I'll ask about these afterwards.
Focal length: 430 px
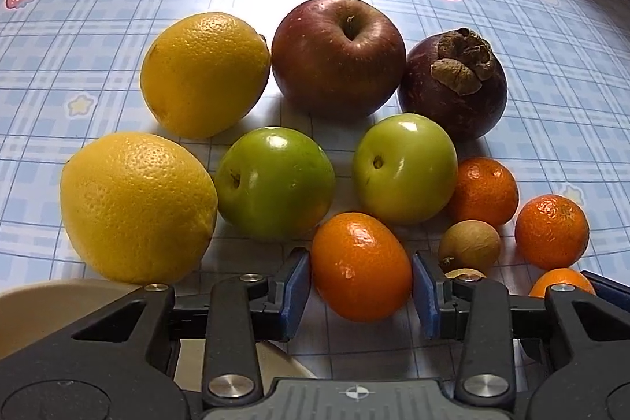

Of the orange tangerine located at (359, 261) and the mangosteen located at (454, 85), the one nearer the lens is the orange tangerine.
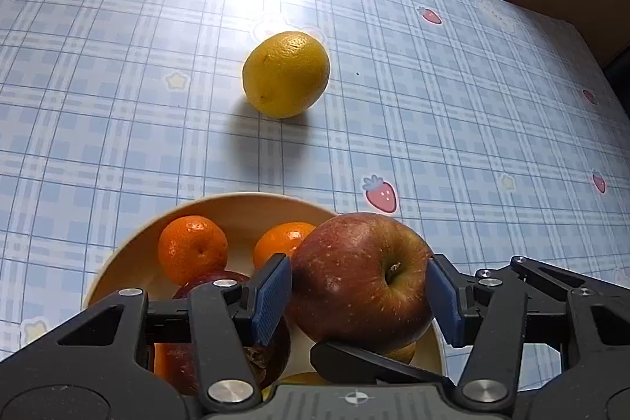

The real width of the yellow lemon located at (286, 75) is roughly six centimetres.
